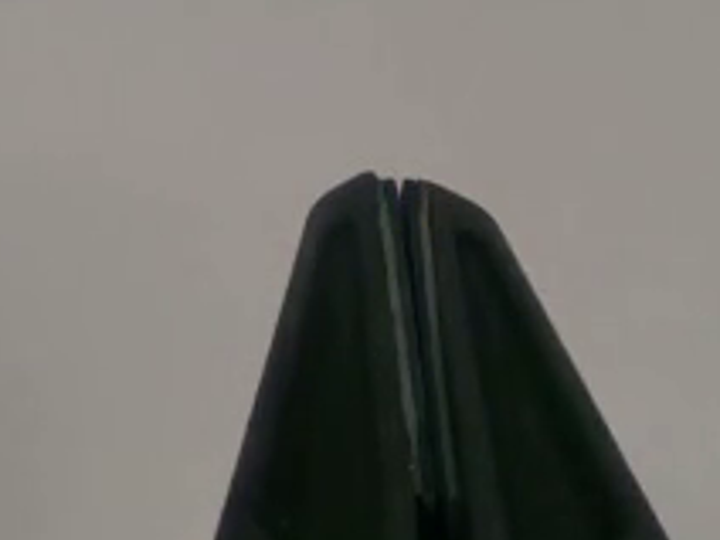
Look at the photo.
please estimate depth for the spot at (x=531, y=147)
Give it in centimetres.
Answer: Around 44.2cm.
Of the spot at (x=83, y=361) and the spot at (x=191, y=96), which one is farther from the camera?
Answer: The spot at (x=191, y=96).
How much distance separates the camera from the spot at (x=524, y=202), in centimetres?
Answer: Around 42.4cm.
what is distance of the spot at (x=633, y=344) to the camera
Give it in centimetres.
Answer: Around 38.9cm.
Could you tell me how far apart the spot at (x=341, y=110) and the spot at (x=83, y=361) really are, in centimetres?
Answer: Around 15.0cm.
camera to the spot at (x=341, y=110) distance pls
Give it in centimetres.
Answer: Around 44.7cm.
